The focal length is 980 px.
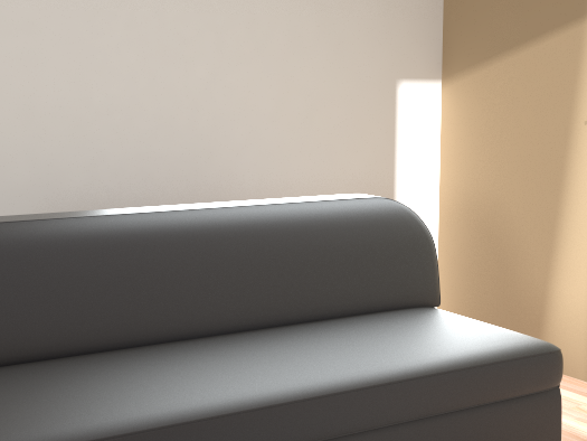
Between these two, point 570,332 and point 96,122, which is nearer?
point 96,122

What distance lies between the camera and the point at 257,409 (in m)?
2.52

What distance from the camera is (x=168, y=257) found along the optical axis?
3.08m

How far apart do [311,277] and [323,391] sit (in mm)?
737

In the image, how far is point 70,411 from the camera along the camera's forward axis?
7.81ft

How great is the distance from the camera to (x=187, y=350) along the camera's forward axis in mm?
2918

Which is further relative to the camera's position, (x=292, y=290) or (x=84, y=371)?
(x=292, y=290)

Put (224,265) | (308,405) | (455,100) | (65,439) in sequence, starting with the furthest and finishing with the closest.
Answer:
(455,100), (224,265), (308,405), (65,439)

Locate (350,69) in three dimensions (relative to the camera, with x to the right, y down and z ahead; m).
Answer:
(0.27, -0.71, 4.61)

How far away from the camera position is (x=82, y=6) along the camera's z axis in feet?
12.5

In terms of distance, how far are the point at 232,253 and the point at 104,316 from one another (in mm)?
504

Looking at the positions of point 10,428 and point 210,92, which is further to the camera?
point 210,92

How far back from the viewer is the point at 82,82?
12.6 feet

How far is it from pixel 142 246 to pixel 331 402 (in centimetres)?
80

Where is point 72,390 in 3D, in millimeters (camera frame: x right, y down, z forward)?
(-566, 431, 2533)

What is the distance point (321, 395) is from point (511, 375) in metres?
0.69

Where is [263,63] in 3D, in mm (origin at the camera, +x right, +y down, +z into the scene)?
(-134, -698, 4333)

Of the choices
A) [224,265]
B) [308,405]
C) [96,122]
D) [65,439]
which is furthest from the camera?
[96,122]

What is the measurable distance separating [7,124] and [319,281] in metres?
1.36

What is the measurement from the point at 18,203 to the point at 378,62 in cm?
188

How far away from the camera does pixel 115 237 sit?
3020 mm

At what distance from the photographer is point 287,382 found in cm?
267

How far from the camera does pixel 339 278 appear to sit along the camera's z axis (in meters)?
3.40
